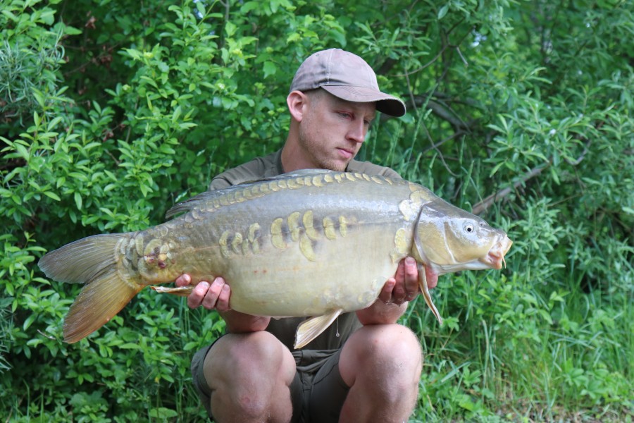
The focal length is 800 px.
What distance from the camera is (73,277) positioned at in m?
2.02

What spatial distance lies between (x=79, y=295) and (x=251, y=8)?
1541 mm

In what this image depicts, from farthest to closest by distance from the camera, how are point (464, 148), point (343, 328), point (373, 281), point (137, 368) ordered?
point (464, 148), point (137, 368), point (343, 328), point (373, 281)

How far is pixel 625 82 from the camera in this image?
12.2 feet

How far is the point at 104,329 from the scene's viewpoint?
3113 mm

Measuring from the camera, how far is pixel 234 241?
1.98 metres

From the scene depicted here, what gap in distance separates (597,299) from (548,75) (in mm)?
1126

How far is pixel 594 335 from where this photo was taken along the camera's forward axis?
3.45 meters

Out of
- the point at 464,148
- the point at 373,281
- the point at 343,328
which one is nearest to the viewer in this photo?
the point at 373,281

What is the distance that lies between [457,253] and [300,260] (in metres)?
0.40

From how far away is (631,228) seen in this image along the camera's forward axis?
156 inches

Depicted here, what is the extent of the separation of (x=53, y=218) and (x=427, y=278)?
68.8 inches

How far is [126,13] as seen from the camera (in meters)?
3.39

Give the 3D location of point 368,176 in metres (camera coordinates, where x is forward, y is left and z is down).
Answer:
(2.04, -0.13, -0.09)

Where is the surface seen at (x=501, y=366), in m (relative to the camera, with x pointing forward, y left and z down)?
(3.28, -0.76, 0.64)

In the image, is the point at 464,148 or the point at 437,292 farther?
the point at 464,148

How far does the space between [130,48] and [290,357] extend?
4.99ft

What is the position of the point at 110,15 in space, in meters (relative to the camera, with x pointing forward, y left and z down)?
(3.35, 0.87, -0.82)

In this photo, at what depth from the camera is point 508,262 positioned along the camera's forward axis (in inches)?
140

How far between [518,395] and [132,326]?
1.58 metres

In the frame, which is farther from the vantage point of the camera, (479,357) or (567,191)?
(567,191)

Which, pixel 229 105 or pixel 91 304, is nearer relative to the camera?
pixel 91 304

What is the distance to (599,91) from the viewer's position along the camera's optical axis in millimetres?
3844
